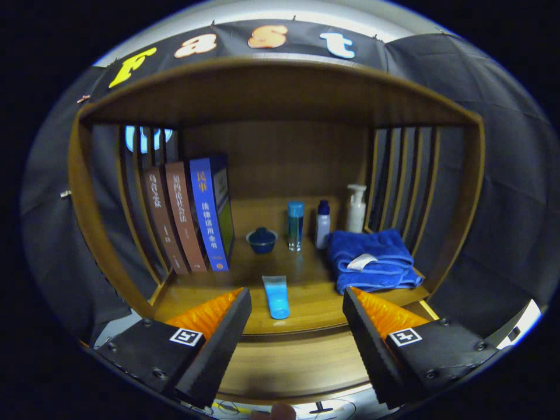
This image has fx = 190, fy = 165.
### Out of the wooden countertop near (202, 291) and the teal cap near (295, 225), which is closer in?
The wooden countertop sits closer.

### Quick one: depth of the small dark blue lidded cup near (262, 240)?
Around 43.7 centimetres.

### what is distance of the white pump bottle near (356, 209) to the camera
Roughly 44.3 centimetres from the viewpoint.

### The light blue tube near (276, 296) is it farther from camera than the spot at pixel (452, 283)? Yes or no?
No.

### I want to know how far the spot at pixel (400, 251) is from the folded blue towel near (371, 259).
It's about 8.0 centimetres.

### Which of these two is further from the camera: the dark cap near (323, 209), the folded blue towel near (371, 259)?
The dark cap, it's more distant.

